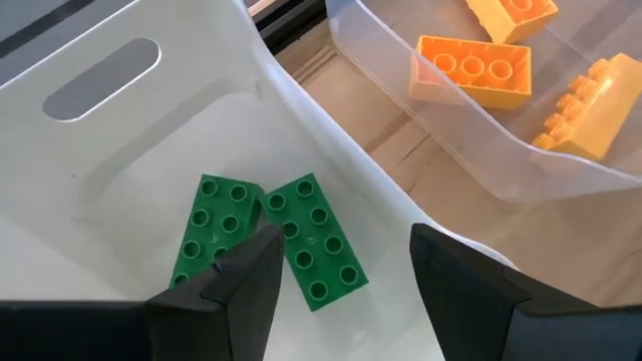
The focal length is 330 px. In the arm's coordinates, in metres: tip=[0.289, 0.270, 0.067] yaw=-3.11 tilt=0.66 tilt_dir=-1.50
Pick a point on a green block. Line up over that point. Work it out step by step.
Green block: pixel (319, 255)
Going straight down, the gripper lands at: (347, 256)
Offset right in the picture ≈ -0.014 m
Offset up in the picture ≈ 0.000 m
Picture right, in the arm's axes = (cos(yaw), sin(yaw)) = (cos(-3.11), sin(-3.11)) = (-1.000, -0.032)
Picture up, in the arm's axes = (-sin(yaw), cos(yaw)) = (0.032, -1.000)
Move = offset right * picture right + offset up * picture up = -0.014 * (-1.000, -0.032) + 0.000 * (0.032, -1.000) = (0.014, 0.000) m
New position = tip + move = (0.289, 0.270) + (0.014, 0.000) = (0.303, 0.270) m
Distance to move = sqrt(0.014^2 + 0.000^2) = 0.014 m
Lined up before moving (within 0.02 m)? 0.014 < 0.02, so yes
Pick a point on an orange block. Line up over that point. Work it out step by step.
Orange block: pixel (514, 19)
Going straight down, the gripper lands at: (347, 256)
Offset right in the picture ≈ 0.104 m
Offset up in the picture ≈ 0.140 m
Picture right, in the arm's axes = (cos(yaw), sin(yaw)) = (cos(-3.11), sin(-3.11)) = (-1.000, -0.032)
Picture up, in the arm's axes = (-sin(yaw), cos(yaw)) = (0.032, -1.000)
Move = offset right * picture right + offset up * picture up = 0.104 * (-1.000, -0.032) + 0.140 * (0.032, -1.000) = (-0.100, -0.143) m
New position = tip + move = (0.289, 0.270) + (-0.100, -0.143) = (0.189, 0.127) m
Distance to move = sqrt((-0.100)^2 + (-0.143)^2) = 0.174 m
Lined up before moving (within 0.02 m)? 0.174 >= 0.02, so no
